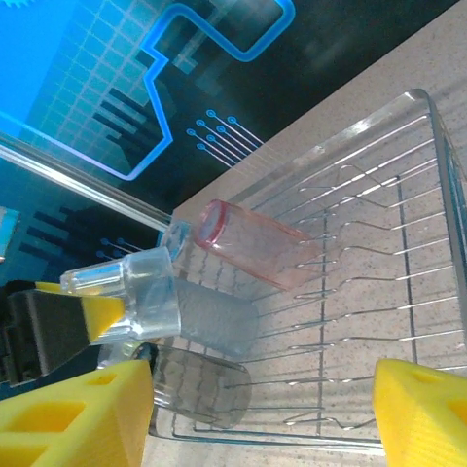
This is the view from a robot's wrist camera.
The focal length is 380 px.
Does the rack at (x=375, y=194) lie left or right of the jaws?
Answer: right
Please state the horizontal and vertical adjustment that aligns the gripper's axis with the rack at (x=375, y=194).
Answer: right 6 inches and down 4 inches
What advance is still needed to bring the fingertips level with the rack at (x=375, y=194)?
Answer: 16 inches
